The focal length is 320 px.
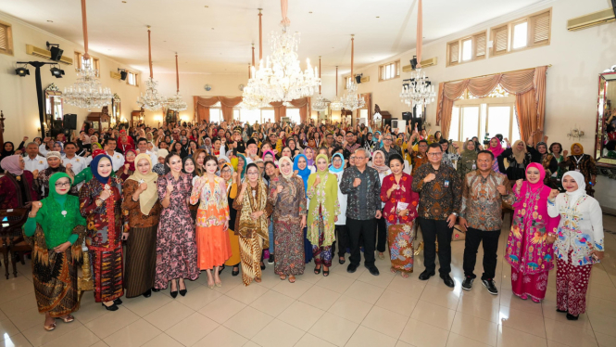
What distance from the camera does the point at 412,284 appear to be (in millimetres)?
3744

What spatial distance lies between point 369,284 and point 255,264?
1376 millimetres

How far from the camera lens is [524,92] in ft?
26.1

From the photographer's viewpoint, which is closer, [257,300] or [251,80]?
[257,300]

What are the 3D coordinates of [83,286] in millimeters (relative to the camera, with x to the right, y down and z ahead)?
(-2274, 1141, 3197)

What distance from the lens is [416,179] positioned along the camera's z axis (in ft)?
11.9

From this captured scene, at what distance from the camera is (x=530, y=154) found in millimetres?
6199

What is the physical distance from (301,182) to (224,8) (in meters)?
5.86

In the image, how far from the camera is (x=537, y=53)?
300 inches

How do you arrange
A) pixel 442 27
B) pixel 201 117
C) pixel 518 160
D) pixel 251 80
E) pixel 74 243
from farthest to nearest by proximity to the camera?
pixel 201 117 > pixel 442 27 > pixel 251 80 > pixel 518 160 > pixel 74 243

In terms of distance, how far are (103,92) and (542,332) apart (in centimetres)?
822

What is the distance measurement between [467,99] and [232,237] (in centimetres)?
911

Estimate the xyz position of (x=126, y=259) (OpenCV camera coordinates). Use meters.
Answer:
(-1.87, 0.88, 3.24)

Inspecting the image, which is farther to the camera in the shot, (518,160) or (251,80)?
(251,80)

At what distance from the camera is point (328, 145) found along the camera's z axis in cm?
693

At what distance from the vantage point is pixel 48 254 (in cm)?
282

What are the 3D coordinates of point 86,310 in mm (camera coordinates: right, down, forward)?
(-2265, 1398, 3225)

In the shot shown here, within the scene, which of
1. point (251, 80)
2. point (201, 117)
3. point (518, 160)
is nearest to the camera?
point (518, 160)

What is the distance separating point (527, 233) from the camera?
3.18 m

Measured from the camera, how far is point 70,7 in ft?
24.3

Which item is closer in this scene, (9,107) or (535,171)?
(535,171)

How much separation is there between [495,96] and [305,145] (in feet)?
18.8

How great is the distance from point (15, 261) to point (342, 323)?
406cm
